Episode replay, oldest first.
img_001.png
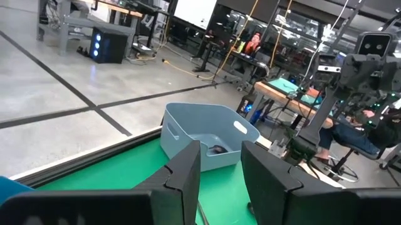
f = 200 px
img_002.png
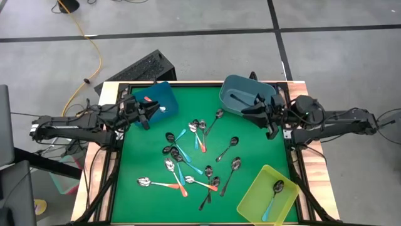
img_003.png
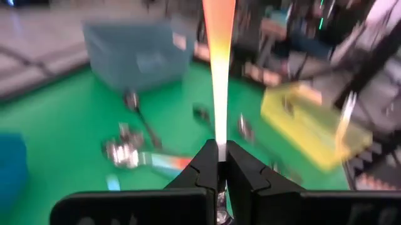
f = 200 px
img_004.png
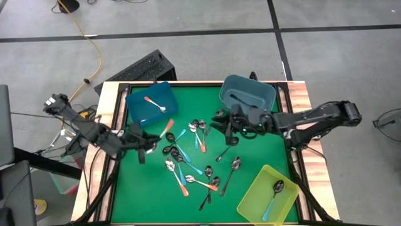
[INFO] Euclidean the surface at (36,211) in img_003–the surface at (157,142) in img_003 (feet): 0.7
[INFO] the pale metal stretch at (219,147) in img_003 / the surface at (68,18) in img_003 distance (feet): 11.0
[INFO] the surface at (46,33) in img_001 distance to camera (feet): 10.1
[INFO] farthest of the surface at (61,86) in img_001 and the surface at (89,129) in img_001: surface at (61,86) in img_001
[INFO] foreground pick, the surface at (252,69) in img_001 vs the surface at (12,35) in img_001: surface at (12,35) in img_001
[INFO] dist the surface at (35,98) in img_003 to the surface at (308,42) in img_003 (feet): 7.1
